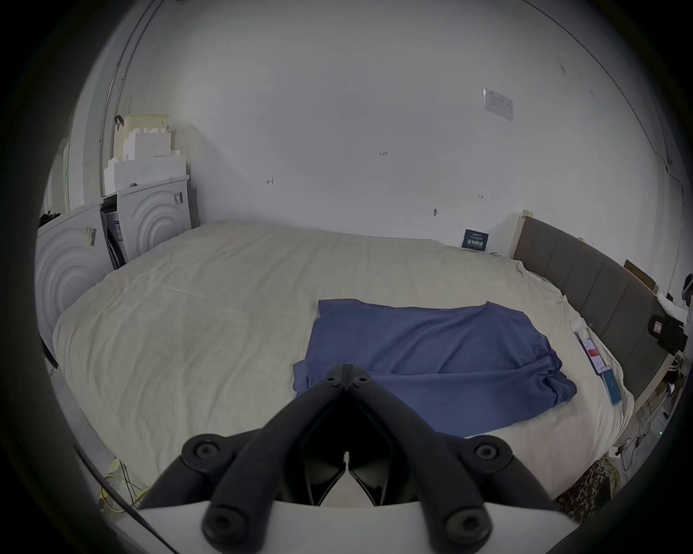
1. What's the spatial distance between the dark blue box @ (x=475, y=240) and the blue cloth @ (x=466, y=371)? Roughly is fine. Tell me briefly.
Close to 1030 millimetres.
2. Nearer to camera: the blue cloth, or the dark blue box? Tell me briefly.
The blue cloth.
